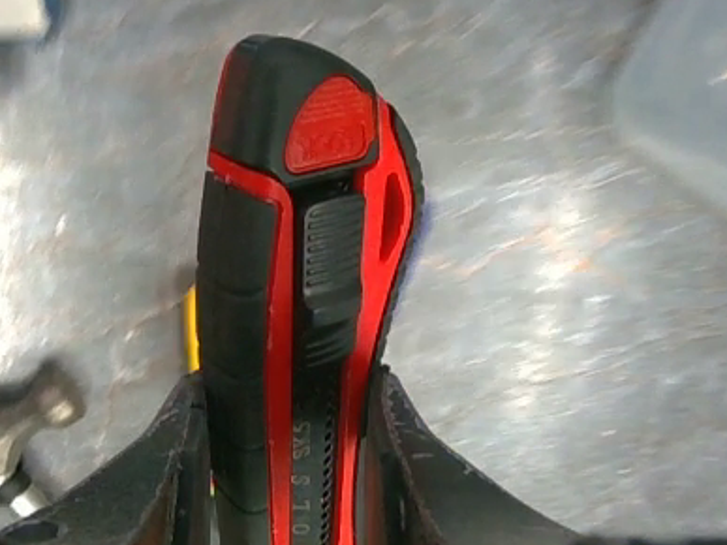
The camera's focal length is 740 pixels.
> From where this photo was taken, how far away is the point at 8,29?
18.7 cm.
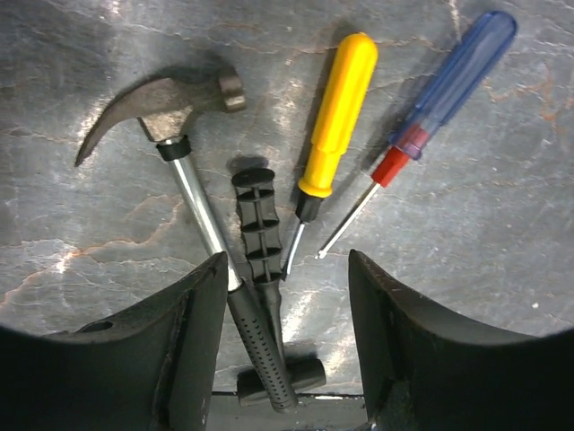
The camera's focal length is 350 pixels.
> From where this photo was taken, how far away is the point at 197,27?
15.2 cm.
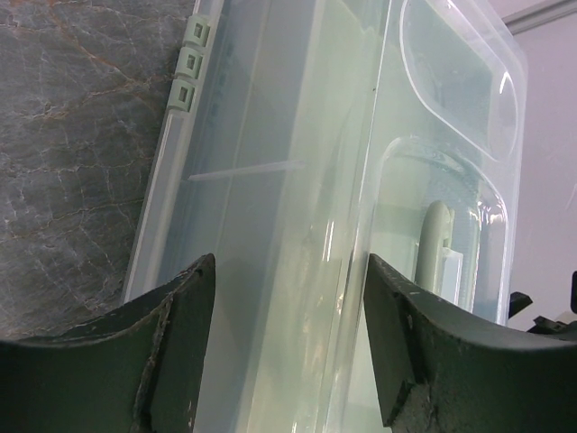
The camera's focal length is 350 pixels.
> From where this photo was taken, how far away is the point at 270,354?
13.3 cm.
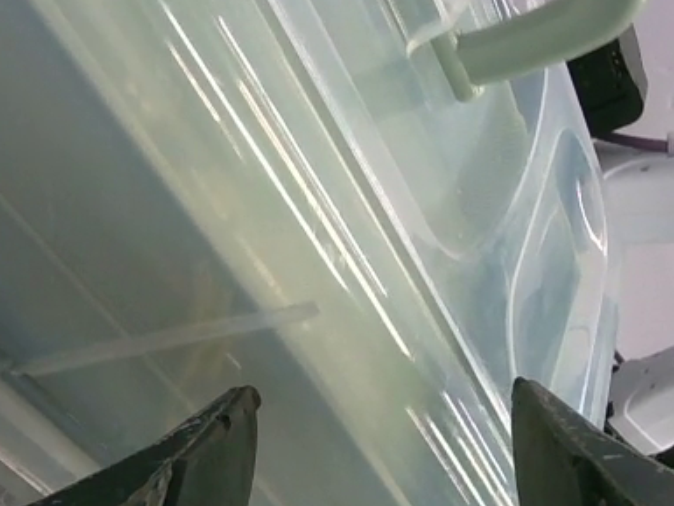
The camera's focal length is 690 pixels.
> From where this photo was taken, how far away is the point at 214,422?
11.5 cm.
